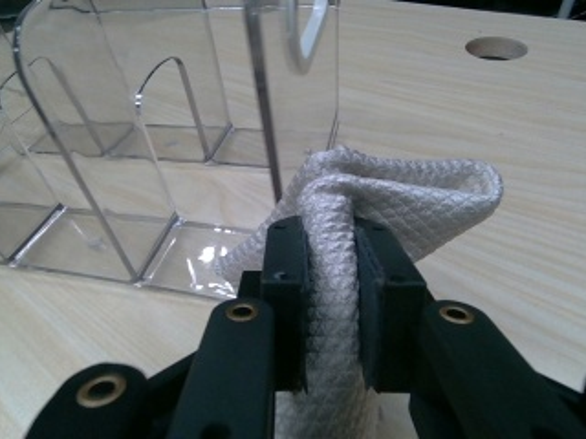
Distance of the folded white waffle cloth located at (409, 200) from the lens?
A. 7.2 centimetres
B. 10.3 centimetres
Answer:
B
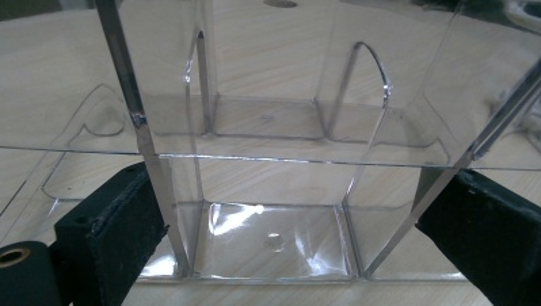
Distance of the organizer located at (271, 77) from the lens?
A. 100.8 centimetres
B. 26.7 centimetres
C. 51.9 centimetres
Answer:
B
